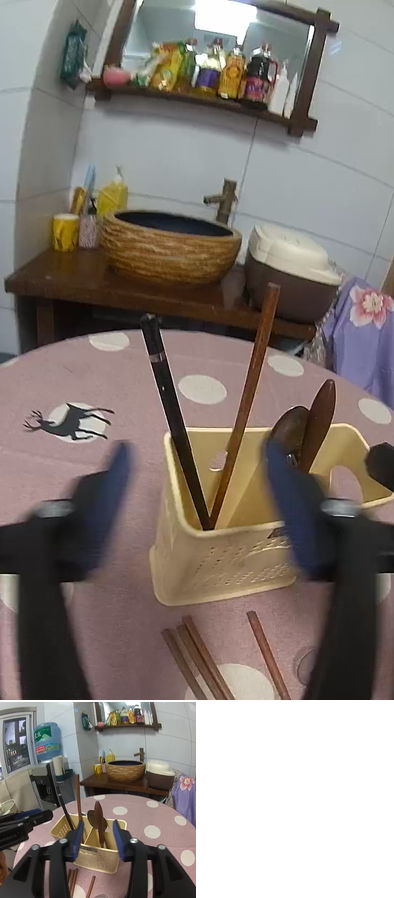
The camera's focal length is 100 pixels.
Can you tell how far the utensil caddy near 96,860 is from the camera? 17.0 cm
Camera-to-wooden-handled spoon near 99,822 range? 17.2 cm
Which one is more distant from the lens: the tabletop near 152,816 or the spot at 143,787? The spot at 143,787
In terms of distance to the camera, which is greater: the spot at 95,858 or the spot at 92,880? The spot at 92,880
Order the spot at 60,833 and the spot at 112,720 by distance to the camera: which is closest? The spot at 60,833
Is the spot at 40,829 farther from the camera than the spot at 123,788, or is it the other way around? The spot at 123,788
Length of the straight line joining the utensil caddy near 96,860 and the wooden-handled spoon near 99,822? 8.3 cm
